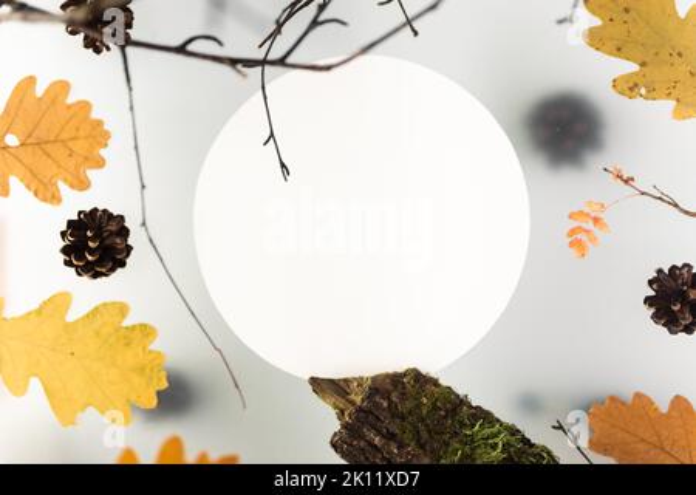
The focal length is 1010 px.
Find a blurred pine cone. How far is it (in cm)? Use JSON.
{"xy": [566, 127], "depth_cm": 62.1}
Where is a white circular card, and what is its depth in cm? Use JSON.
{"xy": [362, 220], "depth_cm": 50.0}
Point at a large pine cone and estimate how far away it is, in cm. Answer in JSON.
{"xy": [96, 243], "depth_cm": 58.8}
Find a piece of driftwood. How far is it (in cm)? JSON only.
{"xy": [421, 423], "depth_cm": 55.3}
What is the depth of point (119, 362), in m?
0.57
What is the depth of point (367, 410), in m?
0.55
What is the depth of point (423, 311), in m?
0.51
